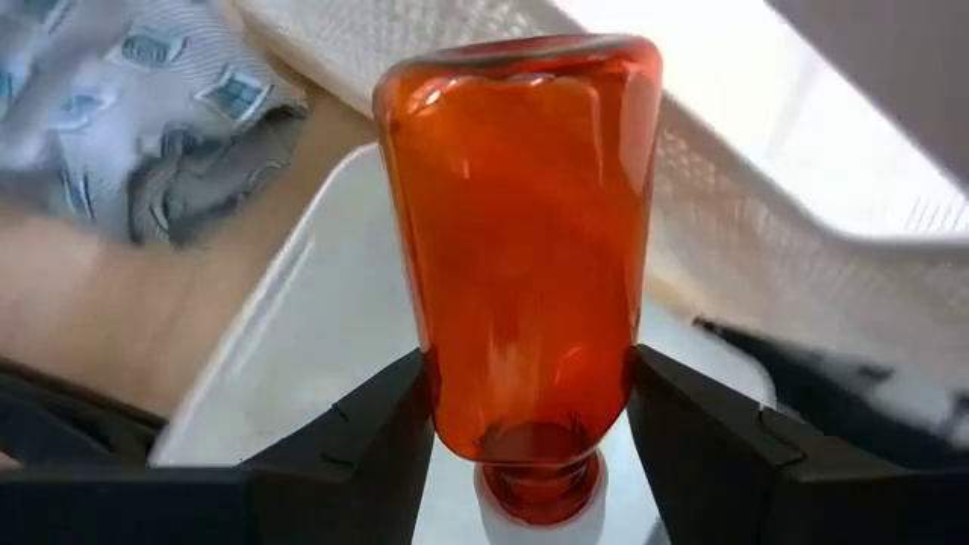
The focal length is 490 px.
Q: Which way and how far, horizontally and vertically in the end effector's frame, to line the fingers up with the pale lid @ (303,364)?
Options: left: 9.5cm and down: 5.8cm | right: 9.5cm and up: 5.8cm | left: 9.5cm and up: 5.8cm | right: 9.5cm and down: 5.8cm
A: left: 9.5cm and down: 5.8cm
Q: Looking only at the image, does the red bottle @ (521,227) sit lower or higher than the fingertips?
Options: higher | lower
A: higher
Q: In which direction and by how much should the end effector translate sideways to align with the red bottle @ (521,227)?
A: Left: 0.5cm
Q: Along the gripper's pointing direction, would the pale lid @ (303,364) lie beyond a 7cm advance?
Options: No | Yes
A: Yes
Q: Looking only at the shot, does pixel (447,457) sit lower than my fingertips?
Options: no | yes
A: yes
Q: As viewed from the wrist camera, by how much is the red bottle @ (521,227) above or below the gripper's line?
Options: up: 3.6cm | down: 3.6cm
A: up: 3.6cm
